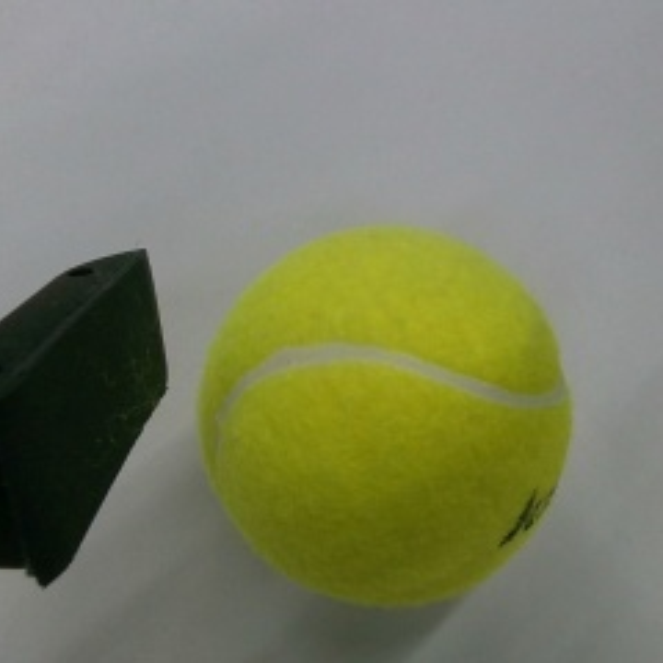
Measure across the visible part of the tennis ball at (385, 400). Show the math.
True size ≈ 5.9 cm
Edge pixels: (385, 227), (385, 603)
Size in the image = 603 - 227 = 376 px
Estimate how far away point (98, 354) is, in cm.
7.8
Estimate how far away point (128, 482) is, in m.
0.130
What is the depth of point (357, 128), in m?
0.172
